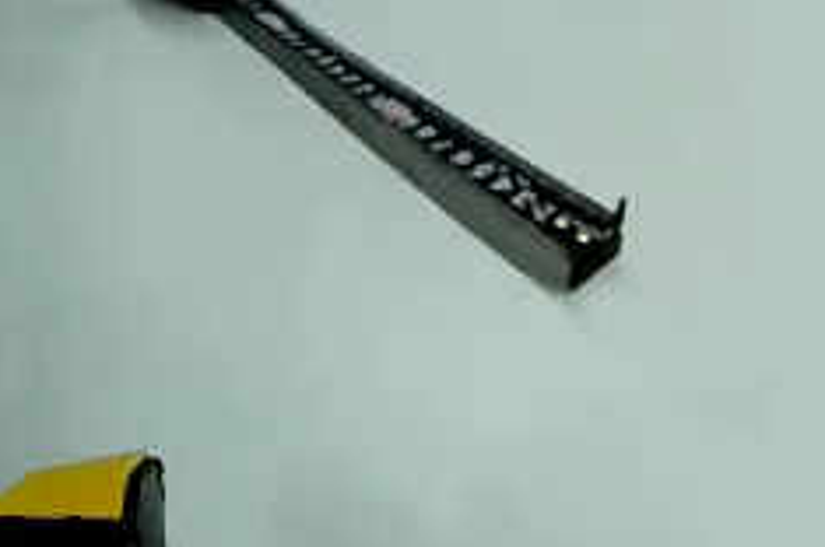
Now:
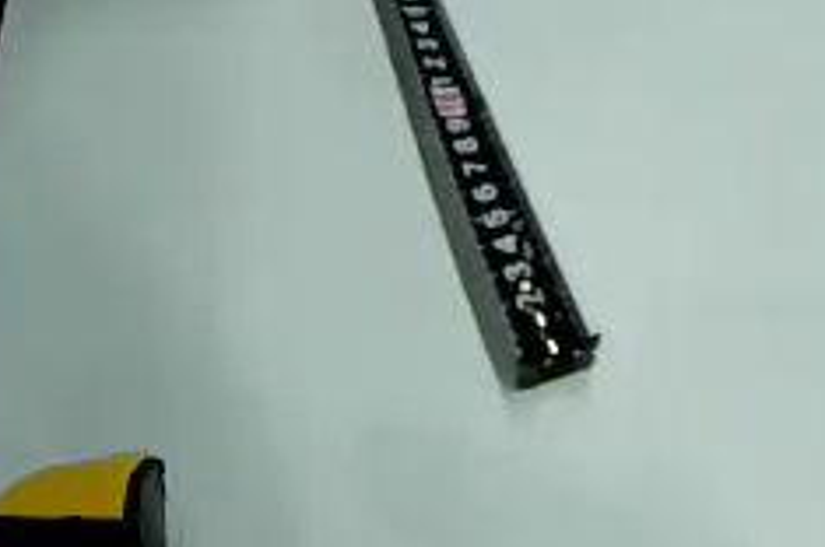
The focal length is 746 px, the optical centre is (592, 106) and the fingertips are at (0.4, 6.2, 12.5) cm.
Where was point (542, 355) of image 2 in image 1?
[579, 248]
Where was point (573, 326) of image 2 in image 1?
[594, 214]
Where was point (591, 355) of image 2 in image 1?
[618, 234]
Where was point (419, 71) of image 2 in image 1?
[353, 98]
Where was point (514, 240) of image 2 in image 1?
[507, 179]
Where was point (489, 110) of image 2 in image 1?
[432, 103]
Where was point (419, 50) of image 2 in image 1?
[345, 85]
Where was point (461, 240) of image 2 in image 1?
[455, 198]
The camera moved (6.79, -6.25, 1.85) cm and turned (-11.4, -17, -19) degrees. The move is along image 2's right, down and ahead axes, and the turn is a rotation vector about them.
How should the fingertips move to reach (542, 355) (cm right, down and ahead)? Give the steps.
Match in image 1: (579, 248)
Lens distortion: small
Corrected for the turn = (579, 248) rotated by (11.4, 17, 19) degrees = (778, 127)
Shift in x = 778 - 542 = 236 px
Pixels from centre = 778 - 592 = 186 px
Depth = (focal length · move right - pixels from centre · move ahead) / shift = (746 · 6.79 - 186 · 1.85) / 236 = (5065.34 - 344.1) / 236 = 4721.24 / 236 = 20.0 cm
Right of the camera ≈ -1.4 cm
Down from the camera ≈ 7.0 cm
Offset = (right, down, depth) - fingertips = (-1.4, 7.0, 20.0) - (0.4, 6.2, 12.5) = (-1.8, 0.8, 7.5) cm
Is that point where the fingertips would close? no
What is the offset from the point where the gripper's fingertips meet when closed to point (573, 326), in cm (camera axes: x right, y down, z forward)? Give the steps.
Match in image 1: (594, 214)
Lens distortion: small
Corrected for the turn = (594, 214) rotated by (11.4, 17, 19) degrees = (805, 100)
Shift in x = 805 - 573 = 232 px
Pixels from centre = 805 - 592 = 213 px
Depth = (focal length · move right - pixels from centre · move ahead) / shift = (746 · 6.79 - 213 · 1.85) / 232 = (5065.34 - 394.05) / 232 = 4671.29 / 232 = 20.1 cm
Right of the camera ≈ -0.5 cm
Down from the camera ≈ 6.2 cm
Offset = (right, down, depth) - fingertips = (-0.5, 6.2, 20.1) - (0.4, 6.2, 12.5) = (-0.9, 0.0, 7.6) cm
Is that point where the fingertips would close? no
